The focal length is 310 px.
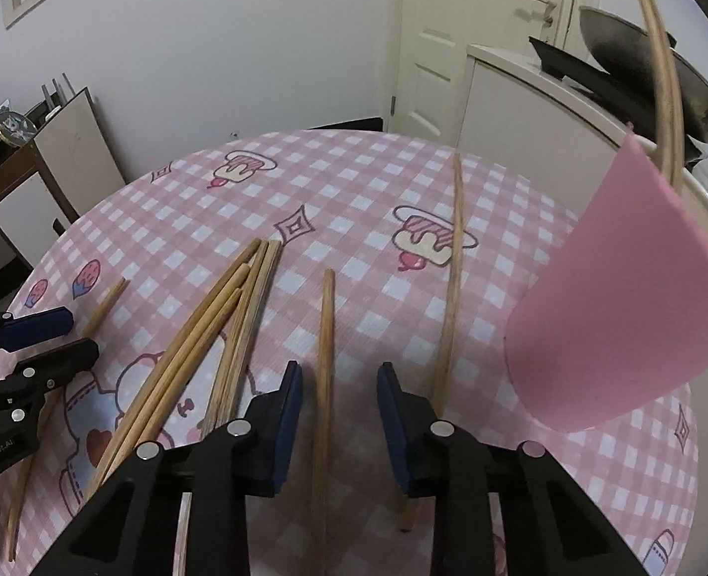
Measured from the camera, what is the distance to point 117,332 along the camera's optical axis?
0.132 meters

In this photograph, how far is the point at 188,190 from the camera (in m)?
0.201

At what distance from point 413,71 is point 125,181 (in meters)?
1.455

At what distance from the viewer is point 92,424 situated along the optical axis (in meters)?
0.101

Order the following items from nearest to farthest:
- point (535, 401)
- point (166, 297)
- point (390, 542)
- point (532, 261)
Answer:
point (390, 542) → point (535, 401) → point (166, 297) → point (532, 261)

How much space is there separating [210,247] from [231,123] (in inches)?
54.31

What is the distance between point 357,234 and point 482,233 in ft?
0.256

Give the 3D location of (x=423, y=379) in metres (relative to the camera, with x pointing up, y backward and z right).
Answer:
(-0.039, -0.127, 0.030)

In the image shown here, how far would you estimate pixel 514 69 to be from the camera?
11.25 inches

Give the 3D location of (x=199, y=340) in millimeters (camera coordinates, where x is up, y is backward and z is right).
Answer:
(-24, -130, -72)

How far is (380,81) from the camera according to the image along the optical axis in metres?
1.334

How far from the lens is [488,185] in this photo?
0.209 m

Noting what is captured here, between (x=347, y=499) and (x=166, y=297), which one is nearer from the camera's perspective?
(x=347, y=499)

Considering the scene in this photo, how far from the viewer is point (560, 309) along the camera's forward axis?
0.094 metres

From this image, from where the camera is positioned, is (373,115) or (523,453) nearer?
(523,453)

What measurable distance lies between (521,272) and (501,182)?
0.301 ft

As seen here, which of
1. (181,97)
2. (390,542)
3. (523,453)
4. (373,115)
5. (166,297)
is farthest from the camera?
(373,115)

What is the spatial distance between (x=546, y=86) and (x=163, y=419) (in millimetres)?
465

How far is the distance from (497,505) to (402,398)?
6.8cm

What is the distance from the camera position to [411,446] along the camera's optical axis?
0.072m

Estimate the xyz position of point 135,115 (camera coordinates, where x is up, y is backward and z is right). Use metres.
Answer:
(0.765, -0.937, -0.940)

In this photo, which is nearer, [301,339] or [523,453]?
[523,453]

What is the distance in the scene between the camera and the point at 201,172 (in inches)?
8.42
